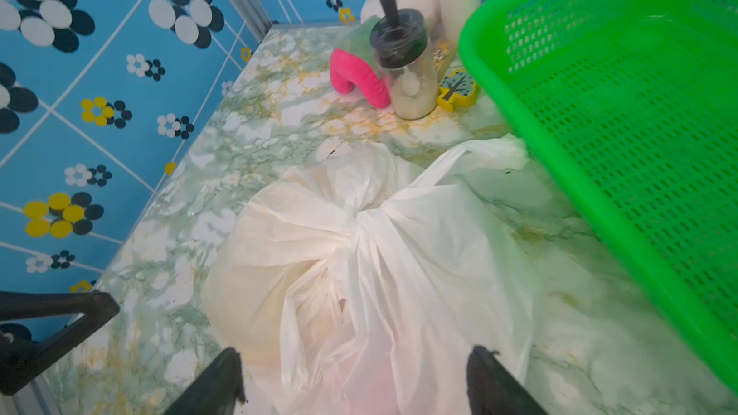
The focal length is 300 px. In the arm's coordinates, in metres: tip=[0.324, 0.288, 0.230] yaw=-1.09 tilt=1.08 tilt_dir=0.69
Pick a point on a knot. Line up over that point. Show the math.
Knot: at (356, 227)
Spot straight below the gripper: (420, 387)
Error right in the image ≈ -0.033 m
Error up in the image ≈ 0.102 m
Image right, in the arm's axes = (cos(yaw), sin(yaw)) = (cos(-1.09), sin(-1.09)) = (0.462, -0.887)
Image up, in the arm's axes = (-sin(yaw), cos(yaw)) = (0.887, 0.462)
Move = error right * image right + error up * image up = -0.033 * (0.462, -0.887) + 0.102 * (0.887, 0.462) = (0.075, 0.076) m
New position = tip + move = (0.324, 0.288) + (0.075, 0.076) = (0.399, 0.364) m
Length of the move = sqrt(0.075^2 + 0.076^2) = 0.107 m
Already lined up (within 0.02 m)? 0.107 >= 0.02, so no
